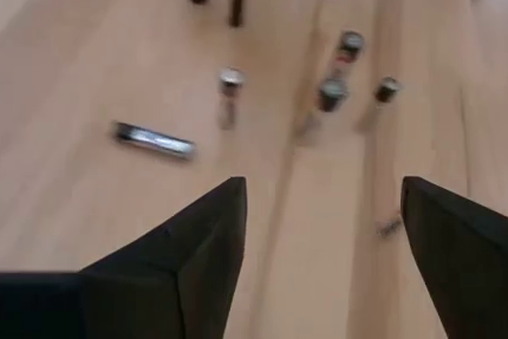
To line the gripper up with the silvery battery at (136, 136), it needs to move 9.3 centimeters left.
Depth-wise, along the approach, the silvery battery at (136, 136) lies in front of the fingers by 9.6 centimeters.
